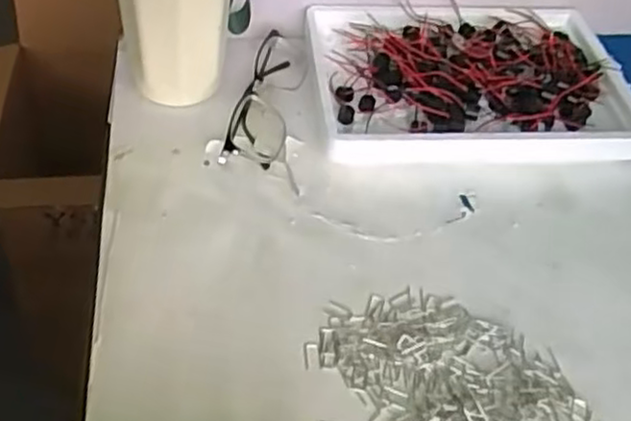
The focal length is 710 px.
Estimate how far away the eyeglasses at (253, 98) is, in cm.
53.4
